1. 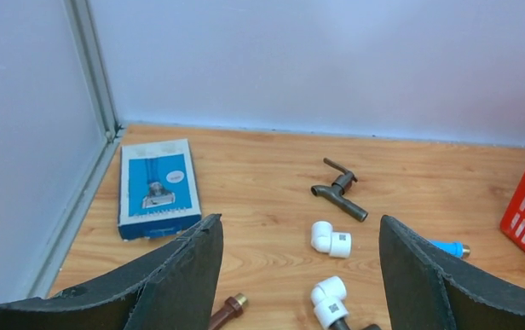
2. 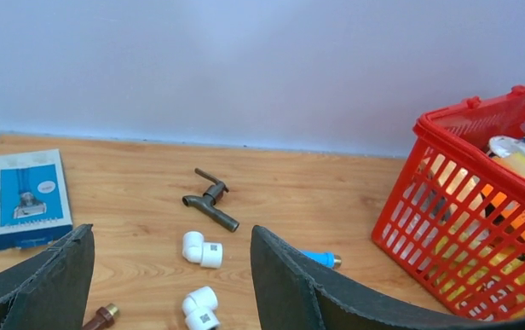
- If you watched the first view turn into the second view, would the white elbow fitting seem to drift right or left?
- Left.
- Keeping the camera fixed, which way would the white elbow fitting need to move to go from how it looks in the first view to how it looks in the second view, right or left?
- Left.
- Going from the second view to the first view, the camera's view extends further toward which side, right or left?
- Left.
